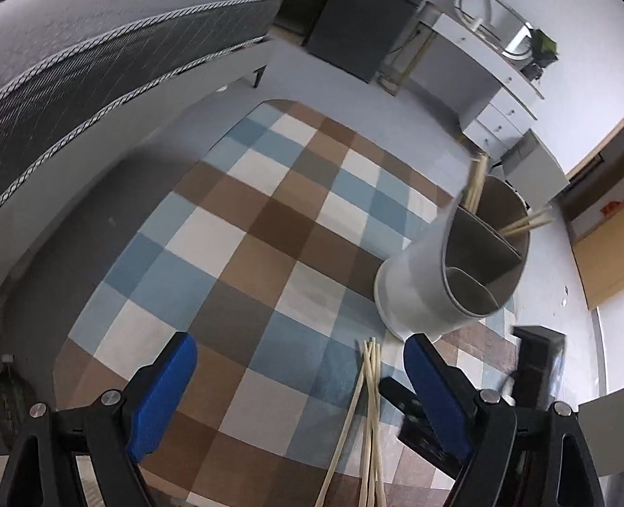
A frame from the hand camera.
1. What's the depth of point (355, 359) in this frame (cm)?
Roughly 28.7 centimeters.
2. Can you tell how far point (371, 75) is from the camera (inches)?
Estimated at 63.1 inches.
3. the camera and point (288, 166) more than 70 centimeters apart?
no
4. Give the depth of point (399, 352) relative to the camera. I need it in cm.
About 31.3 centimeters.
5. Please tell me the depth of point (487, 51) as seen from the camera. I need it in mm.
1182 millimeters or so.
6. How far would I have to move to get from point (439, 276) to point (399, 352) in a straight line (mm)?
Straight line: 122 millimeters.
